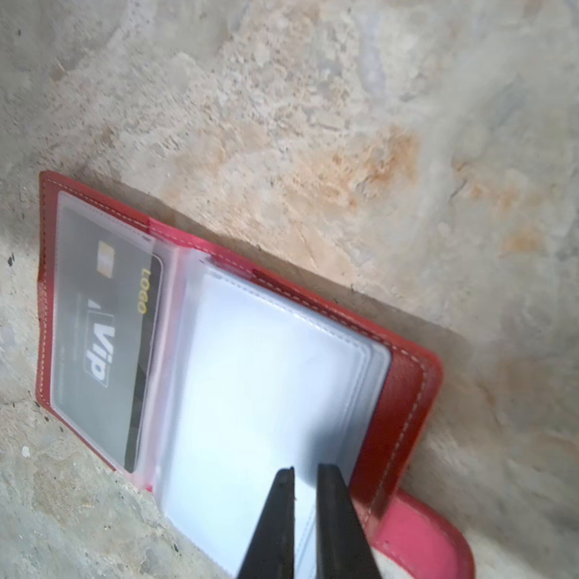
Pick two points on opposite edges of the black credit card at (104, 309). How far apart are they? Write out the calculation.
Actual size ≈ 9.7 cm
Edge pixels: (94, 444), (112, 217)
Apparent size = √((112 - 94)² + (444 - 217)²) = 228 px
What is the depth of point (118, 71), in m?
0.12
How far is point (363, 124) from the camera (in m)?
0.09
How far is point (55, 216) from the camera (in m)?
0.15
